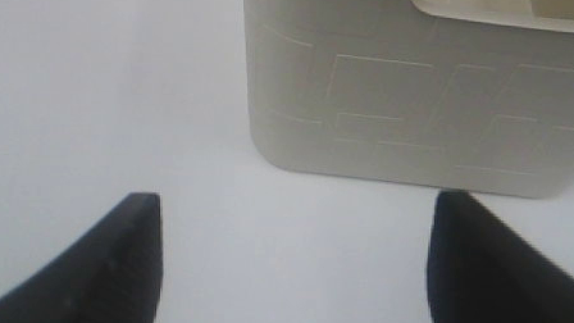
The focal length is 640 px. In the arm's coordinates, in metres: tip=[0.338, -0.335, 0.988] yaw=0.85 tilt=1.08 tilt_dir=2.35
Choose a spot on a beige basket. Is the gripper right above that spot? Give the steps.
Beige basket: at (463, 95)
Going straight down, the gripper lands: below the picture
Gap right in the picture ≈ 0.106 m
Gap up in the picture ≈ 0.146 m
Picture right, in the arm's axes = (cos(yaw), sin(yaw)) = (cos(0.85), sin(0.85)) = (0.660, 0.751)
Picture up, in the arm's axes = (-sin(yaw), cos(yaw)) = (-0.751, 0.660)
Move = gap right * picture right + gap up * picture up = 0.106 * (0.660, 0.751) + 0.146 * (-0.751, 0.660) = (-0.040, 0.176) m
Goal = tip + move = (0.338, -0.335) + (-0.040, 0.176) = (0.298, -0.159) m
Distance to move = sqrt((-0.040)^2 + 0.176^2) = 0.180 m
Lined up (within 0.02 m)? 0.180 >= 0.02, so no
